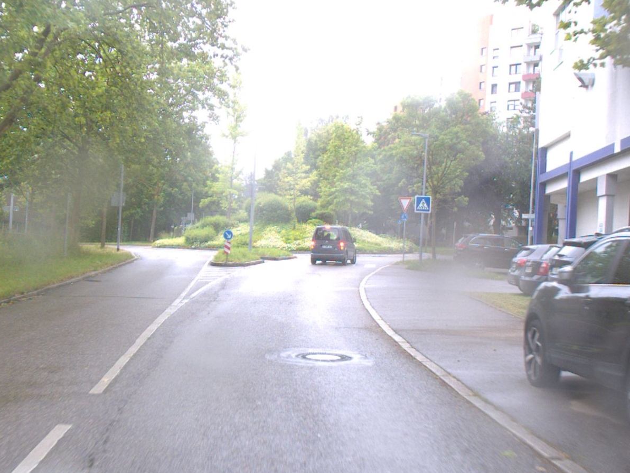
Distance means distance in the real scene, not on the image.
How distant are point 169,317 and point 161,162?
1975cm

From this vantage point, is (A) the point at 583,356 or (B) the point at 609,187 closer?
(A) the point at 583,356

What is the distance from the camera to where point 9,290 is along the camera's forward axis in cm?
1809

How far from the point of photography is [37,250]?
1163 inches

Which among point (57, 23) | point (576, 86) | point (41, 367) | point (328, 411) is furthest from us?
point (576, 86)

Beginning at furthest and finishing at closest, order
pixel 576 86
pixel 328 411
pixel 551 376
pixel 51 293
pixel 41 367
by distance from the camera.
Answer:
pixel 576 86 > pixel 51 293 > pixel 41 367 > pixel 551 376 > pixel 328 411

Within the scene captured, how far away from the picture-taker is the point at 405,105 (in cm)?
4823

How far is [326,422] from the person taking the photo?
23.6 feet

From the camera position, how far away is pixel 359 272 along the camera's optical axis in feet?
120

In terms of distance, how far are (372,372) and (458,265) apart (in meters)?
30.8

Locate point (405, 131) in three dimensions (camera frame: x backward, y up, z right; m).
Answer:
(-48.72, 5.68, 5.11)

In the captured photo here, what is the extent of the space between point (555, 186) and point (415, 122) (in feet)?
28.8

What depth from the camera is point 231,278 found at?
2951cm

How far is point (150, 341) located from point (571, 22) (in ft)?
25.4

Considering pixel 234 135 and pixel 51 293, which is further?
pixel 234 135

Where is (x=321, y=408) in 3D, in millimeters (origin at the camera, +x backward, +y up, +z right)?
(-7811, -1494, 54)

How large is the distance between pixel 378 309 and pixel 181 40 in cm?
807

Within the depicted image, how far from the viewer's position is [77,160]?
36.6 m

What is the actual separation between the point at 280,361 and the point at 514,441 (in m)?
4.61

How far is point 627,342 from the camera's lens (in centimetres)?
599

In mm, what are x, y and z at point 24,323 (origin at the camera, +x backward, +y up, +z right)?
(-14004, -1383, -4853)

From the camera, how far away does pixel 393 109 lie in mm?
40060

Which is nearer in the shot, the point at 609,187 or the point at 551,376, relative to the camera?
the point at 551,376
